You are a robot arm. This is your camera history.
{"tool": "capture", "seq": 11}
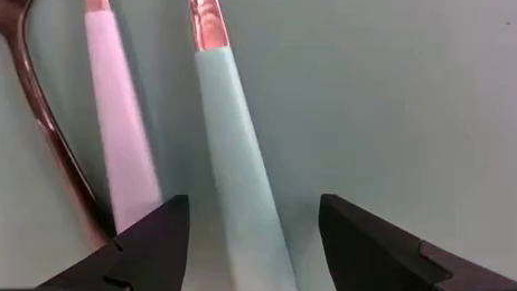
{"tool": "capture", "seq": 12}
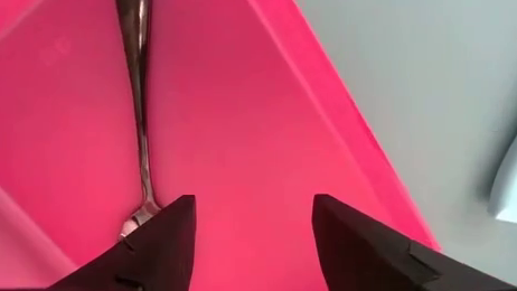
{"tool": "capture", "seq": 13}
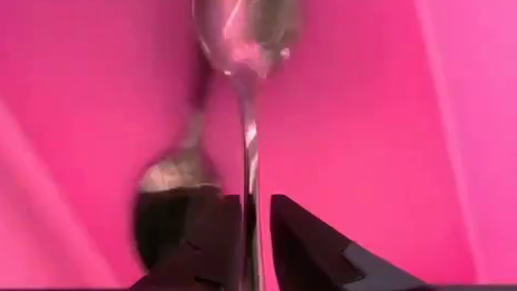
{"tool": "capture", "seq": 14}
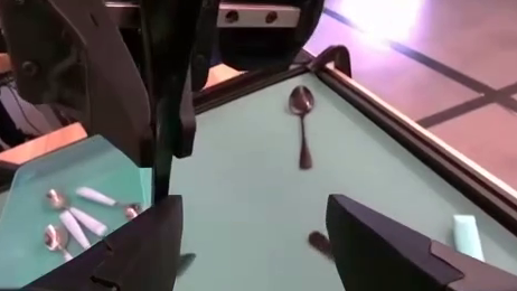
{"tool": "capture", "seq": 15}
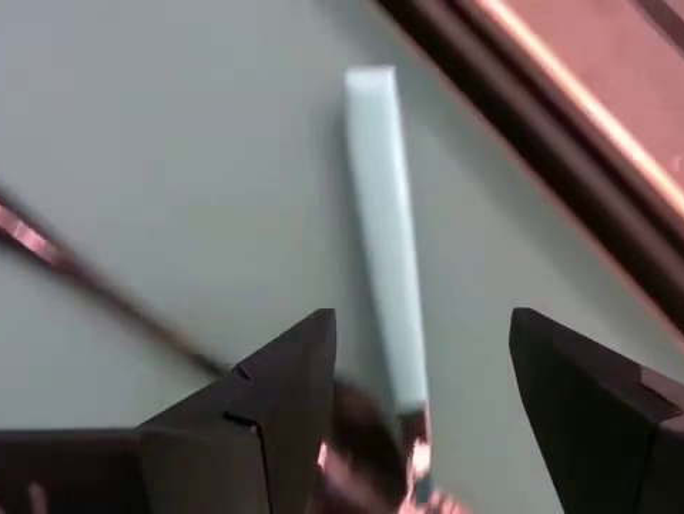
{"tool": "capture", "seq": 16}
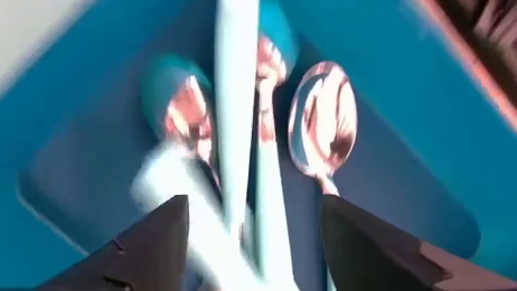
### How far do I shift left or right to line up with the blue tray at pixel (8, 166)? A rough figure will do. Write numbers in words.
One hundred eighteen millimetres left

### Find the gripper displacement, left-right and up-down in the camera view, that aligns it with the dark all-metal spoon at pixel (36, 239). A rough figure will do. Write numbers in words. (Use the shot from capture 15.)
One hundred twenty-six millimetres left / nine millimetres up

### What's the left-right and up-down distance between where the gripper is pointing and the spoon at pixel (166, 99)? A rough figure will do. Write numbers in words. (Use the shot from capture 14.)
Twenty-seven millimetres left / thirty-five millimetres up

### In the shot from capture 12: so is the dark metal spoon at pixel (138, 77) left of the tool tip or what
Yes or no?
Yes

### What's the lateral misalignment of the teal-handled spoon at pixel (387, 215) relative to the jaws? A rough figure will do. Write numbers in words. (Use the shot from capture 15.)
Twelve millimetres left

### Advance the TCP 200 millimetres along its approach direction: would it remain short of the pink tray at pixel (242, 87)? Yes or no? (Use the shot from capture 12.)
No

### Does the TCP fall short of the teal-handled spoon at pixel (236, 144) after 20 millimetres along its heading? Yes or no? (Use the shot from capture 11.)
No

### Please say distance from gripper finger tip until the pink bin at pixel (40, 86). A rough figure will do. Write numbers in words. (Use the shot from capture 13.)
One hundred two millimetres

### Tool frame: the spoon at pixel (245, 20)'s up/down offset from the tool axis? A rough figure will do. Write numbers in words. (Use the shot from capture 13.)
Fifty-five millimetres up

